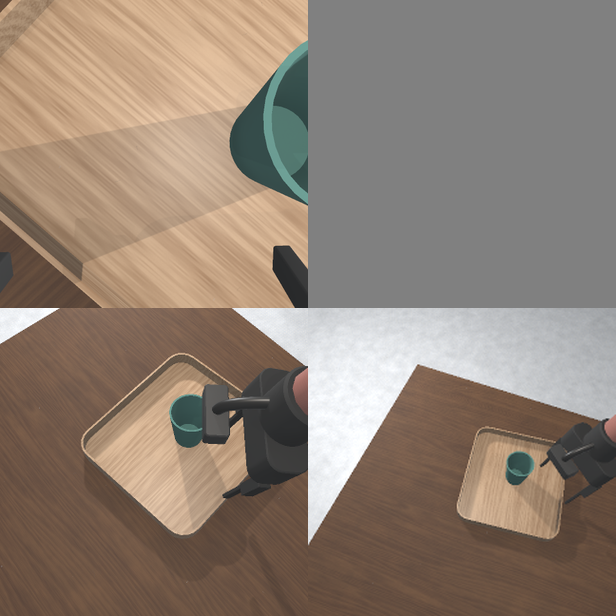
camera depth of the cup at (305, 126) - 7.8 inches
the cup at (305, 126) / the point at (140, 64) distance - 4.0 inches
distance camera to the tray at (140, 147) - 7.7 inches
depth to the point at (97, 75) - 7.8 inches
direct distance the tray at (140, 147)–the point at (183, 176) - 1.2 inches
